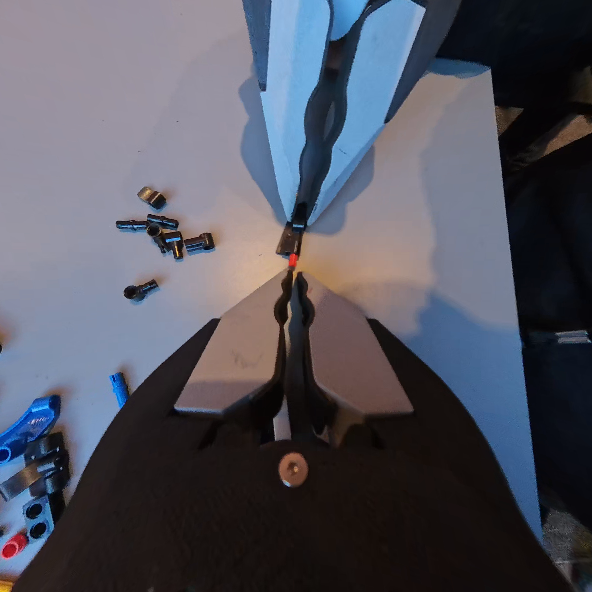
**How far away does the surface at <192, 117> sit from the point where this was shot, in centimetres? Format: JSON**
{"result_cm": 16.4}

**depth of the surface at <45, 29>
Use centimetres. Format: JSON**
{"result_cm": 15.8}

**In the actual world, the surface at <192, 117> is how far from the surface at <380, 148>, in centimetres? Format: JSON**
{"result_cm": 13.3}

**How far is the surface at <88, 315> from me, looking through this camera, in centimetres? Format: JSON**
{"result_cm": 13.3}

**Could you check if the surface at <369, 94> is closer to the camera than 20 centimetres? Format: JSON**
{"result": true}

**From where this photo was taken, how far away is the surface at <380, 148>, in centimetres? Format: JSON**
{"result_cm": 18.4}

